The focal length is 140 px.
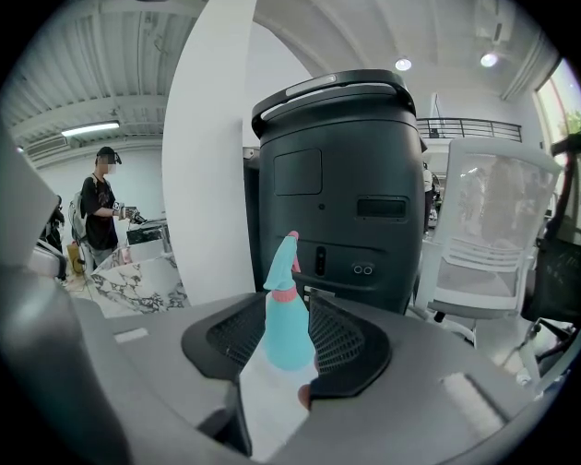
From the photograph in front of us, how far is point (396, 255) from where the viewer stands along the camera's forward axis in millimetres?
297

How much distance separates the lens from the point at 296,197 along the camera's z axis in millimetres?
382

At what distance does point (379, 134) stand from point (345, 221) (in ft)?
0.753

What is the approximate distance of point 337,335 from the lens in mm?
72

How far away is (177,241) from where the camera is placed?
31.3cm

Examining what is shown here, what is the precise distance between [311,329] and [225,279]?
0.414 m

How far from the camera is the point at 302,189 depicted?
0.367m

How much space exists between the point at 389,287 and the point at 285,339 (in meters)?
0.326

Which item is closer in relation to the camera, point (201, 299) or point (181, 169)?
point (181, 169)

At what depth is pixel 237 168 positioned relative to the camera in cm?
40.0

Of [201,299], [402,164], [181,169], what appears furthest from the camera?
[201,299]

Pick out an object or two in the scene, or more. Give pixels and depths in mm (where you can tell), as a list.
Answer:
- white chair (482, 235)
- person (102, 212)
- bottle (290, 327): 141 mm
- tall dark grey machine (335, 179): 321 mm

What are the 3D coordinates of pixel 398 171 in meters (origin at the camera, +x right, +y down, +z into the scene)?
(0.250, -0.139, 0.256)

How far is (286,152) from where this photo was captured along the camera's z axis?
37.0 cm

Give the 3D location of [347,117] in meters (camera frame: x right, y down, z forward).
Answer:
(0.140, -0.281, 0.267)

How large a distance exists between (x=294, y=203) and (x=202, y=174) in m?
0.274

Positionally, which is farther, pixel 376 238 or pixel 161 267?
pixel 161 267

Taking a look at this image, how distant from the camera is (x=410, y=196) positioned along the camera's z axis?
0.858 feet
